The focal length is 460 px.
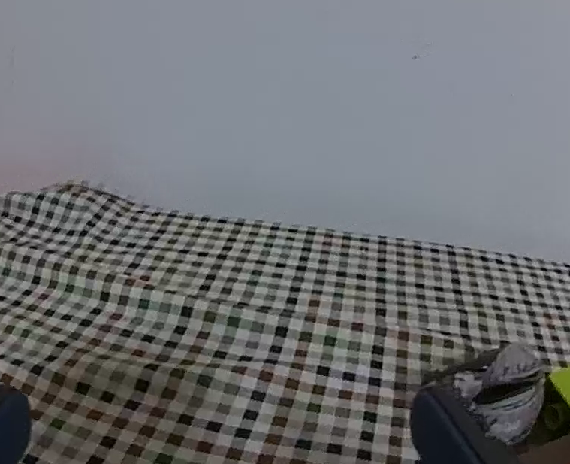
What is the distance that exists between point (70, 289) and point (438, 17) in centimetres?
31.0

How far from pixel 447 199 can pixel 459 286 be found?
7.7 centimetres

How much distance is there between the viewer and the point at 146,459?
6.91 inches

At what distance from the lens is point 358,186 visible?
35.6 cm

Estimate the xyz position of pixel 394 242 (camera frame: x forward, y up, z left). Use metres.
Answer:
(0.346, -0.007, -0.084)

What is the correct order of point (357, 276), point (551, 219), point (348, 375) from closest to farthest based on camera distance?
point (348, 375) < point (357, 276) < point (551, 219)

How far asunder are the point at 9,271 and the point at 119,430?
0.530ft

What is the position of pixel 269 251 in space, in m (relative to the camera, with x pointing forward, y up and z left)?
(0.325, -0.014, 0.011)

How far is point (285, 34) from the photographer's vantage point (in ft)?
1.02

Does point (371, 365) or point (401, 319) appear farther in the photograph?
point (401, 319)

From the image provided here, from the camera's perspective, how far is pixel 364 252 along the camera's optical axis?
13.10 inches

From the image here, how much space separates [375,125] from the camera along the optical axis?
0.33 metres

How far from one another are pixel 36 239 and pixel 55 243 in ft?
0.06

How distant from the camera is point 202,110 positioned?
0.35 metres

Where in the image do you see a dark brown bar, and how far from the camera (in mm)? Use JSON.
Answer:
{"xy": [559, 447], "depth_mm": 160}

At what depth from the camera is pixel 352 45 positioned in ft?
1.01

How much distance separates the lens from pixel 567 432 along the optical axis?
0.17 meters

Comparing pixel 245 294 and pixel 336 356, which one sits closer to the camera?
pixel 336 356
